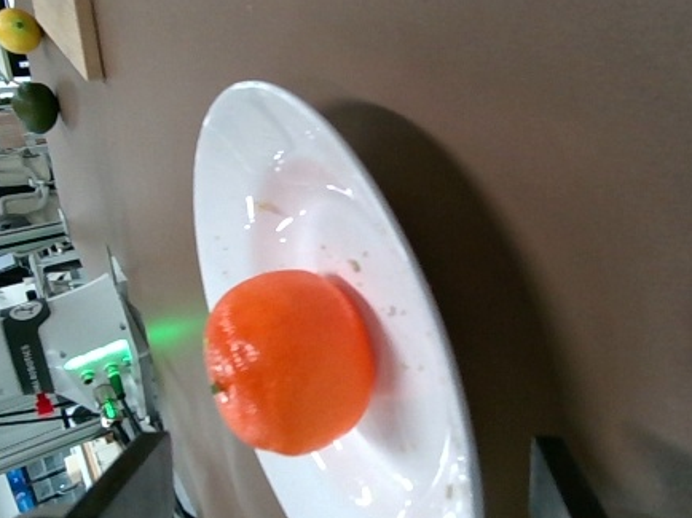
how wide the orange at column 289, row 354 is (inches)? Around 2.4 inches
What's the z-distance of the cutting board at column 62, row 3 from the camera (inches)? Around 24.5 inches
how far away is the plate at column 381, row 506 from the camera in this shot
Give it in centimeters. Around 24.7 centimeters
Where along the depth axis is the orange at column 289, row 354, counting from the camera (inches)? Around 8.5 inches
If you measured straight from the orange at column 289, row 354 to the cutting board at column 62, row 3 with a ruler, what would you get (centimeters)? Around 57.7 centimeters
